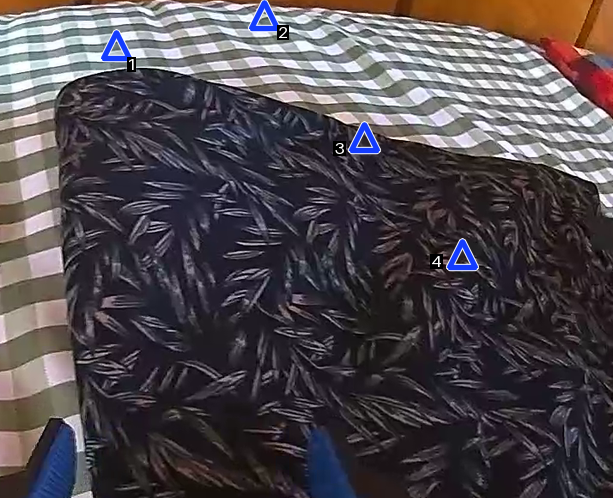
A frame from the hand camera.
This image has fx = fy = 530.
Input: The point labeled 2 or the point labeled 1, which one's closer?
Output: the point labeled 1
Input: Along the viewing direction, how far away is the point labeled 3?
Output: 28.9cm
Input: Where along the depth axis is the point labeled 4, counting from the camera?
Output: 25.1cm
